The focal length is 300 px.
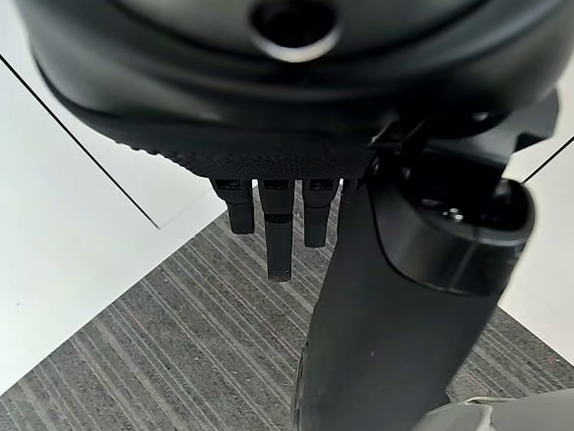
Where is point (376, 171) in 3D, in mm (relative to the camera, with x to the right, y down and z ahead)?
(19, -9, 61)

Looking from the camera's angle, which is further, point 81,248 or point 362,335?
point 81,248

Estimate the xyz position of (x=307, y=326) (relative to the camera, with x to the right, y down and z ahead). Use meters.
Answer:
(0.038, 0.205, 0.537)

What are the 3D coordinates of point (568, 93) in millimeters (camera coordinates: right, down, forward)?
(291, -126, 295)

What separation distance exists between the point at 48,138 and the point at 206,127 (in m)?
0.373

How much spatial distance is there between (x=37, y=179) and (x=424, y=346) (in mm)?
435

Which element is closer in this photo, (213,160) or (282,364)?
(213,160)

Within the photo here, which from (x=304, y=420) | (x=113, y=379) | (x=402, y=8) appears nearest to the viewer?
(x=402, y=8)

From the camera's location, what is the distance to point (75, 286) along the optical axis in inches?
19.78

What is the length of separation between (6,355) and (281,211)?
60.8 cm

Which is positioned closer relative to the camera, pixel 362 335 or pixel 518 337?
pixel 362 335

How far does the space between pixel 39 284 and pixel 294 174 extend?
53.0 cm

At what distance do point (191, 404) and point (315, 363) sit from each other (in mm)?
505

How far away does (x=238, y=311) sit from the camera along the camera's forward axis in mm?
551

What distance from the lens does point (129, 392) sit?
492 millimetres

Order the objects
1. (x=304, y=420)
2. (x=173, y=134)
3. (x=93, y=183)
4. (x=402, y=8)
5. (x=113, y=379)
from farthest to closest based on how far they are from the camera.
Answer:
(x=113, y=379), (x=93, y=183), (x=304, y=420), (x=173, y=134), (x=402, y=8)

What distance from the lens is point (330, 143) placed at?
0.208 feet

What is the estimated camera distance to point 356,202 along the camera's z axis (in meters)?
0.065

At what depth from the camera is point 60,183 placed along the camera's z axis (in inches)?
14.87

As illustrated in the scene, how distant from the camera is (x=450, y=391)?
479 mm

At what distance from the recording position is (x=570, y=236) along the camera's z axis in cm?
37.6

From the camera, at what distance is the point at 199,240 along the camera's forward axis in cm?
62.3

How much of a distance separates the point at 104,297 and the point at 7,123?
36.8 centimetres
